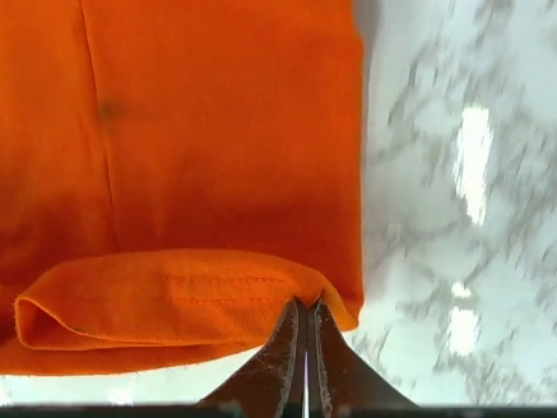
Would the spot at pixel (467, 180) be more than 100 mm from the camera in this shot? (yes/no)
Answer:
Yes
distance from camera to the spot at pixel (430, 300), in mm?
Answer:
203
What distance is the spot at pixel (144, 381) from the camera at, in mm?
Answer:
251
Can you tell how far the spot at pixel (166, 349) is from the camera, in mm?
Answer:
201
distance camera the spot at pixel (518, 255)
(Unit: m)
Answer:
0.190
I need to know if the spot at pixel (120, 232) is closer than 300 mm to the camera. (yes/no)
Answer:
Yes
